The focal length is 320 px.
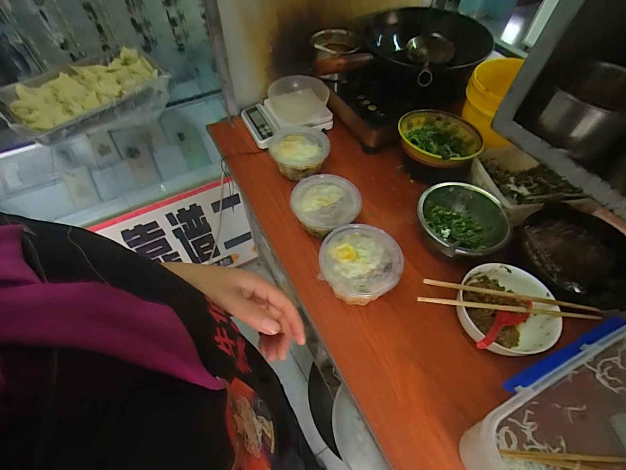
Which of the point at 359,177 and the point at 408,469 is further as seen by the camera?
the point at 359,177

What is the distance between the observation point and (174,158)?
3.751 ft

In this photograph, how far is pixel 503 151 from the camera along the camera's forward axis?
0.760m

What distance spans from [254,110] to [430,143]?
484 millimetres

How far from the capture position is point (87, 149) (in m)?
1.107

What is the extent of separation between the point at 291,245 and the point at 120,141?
88.4 centimetres

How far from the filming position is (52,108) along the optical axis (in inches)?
32.08

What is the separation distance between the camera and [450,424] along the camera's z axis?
480 millimetres

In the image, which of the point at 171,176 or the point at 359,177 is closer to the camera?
the point at 359,177

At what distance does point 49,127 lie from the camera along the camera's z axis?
2.492 feet

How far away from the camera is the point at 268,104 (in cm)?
90.5

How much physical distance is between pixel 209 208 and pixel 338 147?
60.6 cm

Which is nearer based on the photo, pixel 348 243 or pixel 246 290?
pixel 246 290

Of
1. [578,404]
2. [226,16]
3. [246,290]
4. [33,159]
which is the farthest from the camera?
[33,159]

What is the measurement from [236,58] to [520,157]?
79.3 cm

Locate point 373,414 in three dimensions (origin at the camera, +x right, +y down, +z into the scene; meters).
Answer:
(0.098, 0.291, 0.514)

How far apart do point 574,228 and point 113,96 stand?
1.112 metres

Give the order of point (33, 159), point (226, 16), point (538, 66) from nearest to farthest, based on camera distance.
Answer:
1. point (538, 66)
2. point (226, 16)
3. point (33, 159)

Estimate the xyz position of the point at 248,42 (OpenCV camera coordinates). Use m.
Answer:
(-0.177, -0.526, 0.868)

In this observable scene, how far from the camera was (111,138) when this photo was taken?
1150 mm

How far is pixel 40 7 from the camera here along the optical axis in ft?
2.911

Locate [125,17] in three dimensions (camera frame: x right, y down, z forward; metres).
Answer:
(-0.573, -0.666, 0.971)

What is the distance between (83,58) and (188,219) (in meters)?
0.588
